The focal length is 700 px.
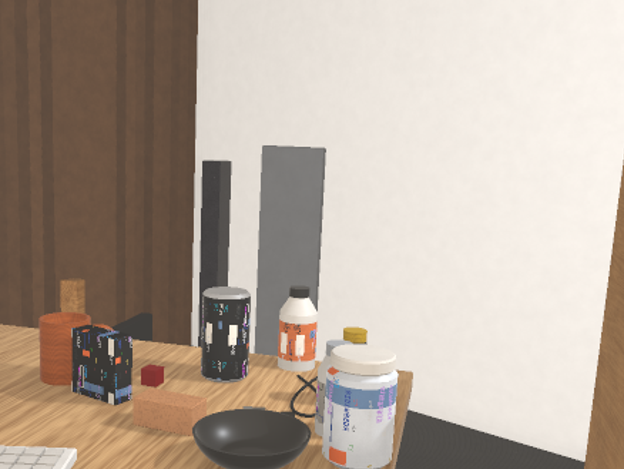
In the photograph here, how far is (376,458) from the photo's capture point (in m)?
0.696

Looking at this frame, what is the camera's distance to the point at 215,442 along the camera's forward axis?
2.374 feet

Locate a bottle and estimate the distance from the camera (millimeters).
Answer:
[297, 331], 1005 millimeters

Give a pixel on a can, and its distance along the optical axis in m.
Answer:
(225, 334), 0.932 m

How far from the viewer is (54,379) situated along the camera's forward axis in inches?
35.24

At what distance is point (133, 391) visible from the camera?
0.892m

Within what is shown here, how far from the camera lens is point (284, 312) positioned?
101.2 cm

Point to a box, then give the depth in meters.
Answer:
[168, 411], 0.766 meters

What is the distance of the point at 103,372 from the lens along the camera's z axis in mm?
844
